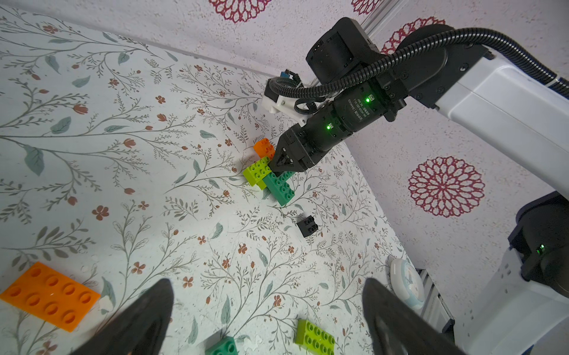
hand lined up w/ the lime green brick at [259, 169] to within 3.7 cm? no
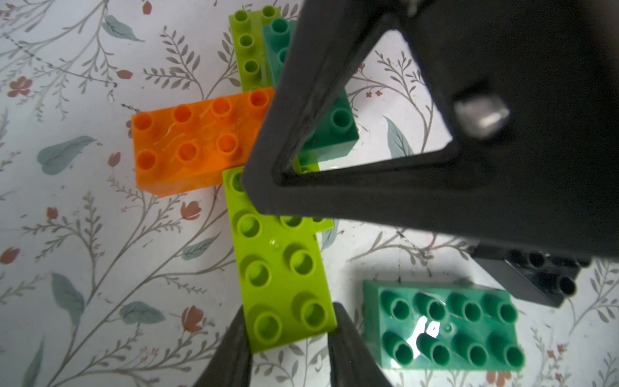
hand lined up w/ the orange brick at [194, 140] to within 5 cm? no
